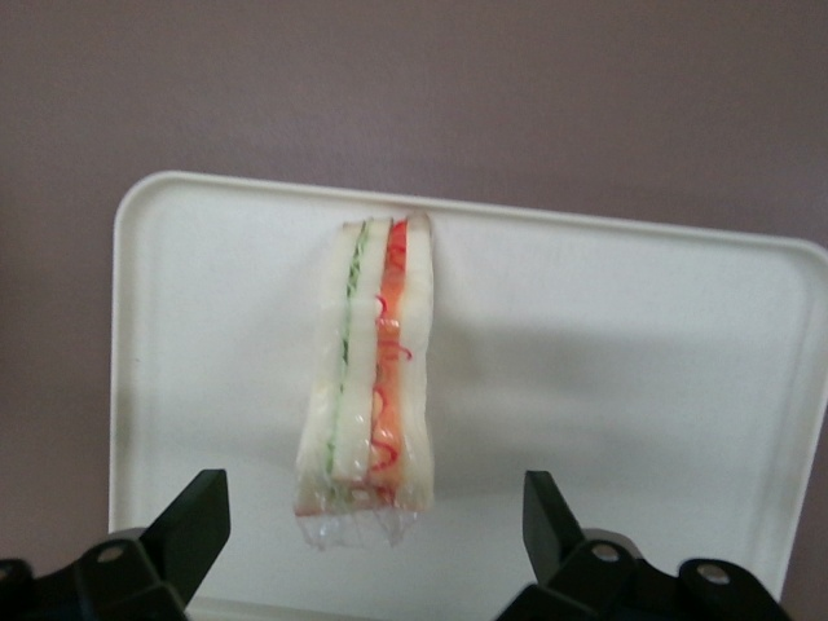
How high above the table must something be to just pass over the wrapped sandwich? Its top is 9.6 centimetres up.
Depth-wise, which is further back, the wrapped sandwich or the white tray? The white tray is more distant.
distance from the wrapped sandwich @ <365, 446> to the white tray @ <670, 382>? About 17.7 centimetres.
